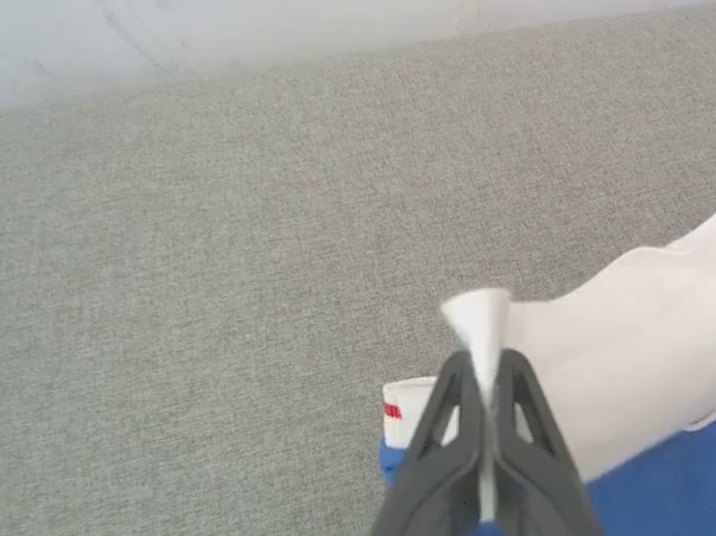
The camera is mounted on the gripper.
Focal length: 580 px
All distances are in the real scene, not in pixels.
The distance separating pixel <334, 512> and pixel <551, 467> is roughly 13.6 centimeters.
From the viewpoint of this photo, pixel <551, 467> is 7.2 centimeters away.
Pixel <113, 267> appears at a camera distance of 26.8 centimeters.
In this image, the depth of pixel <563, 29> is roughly 33.2 centimeters.
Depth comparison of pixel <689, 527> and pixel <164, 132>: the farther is pixel <164, 132>.
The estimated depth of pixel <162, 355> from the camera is 23.9 centimeters.
